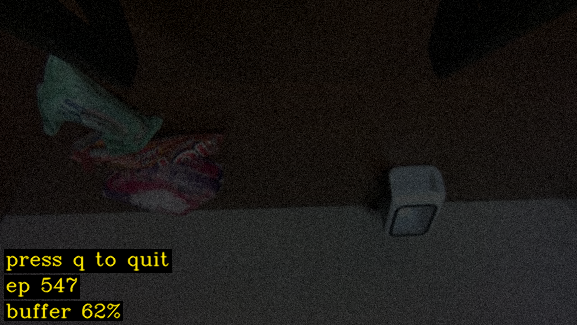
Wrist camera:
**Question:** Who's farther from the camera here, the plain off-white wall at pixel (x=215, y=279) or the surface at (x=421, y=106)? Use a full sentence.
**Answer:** Seen from the camera, of the plain off-white wall at pixel (x=215, y=279) and the surface at (x=421, y=106) the further one is the plain off-white wall at pixel (x=215, y=279).

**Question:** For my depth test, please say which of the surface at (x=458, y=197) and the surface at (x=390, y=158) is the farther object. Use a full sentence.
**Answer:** Between the surface at (x=458, y=197) and the surface at (x=390, y=158), the one lying at greater depth is the surface at (x=458, y=197).

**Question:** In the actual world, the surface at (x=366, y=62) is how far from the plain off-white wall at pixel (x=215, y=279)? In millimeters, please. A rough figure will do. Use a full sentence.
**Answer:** The straight-line distance between the surface at (x=366, y=62) and the plain off-white wall at pixel (x=215, y=279) is 438 mm.

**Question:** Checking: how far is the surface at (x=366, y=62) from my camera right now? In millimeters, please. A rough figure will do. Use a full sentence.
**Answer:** From the viewpoint of this photo, the surface at (x=366, y=62) is 299 mm away.

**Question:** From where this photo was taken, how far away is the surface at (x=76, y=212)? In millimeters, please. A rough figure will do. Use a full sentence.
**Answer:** In this image, the depth of the surface at (x=76, y=212) is roughly 572 mm.

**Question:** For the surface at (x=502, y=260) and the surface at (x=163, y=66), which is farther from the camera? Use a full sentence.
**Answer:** From the camera's viewpoint, the farther of the surface at (x=502, y=260) and the surface at (x=163, y=66) is the surface at (x=502, y=260).

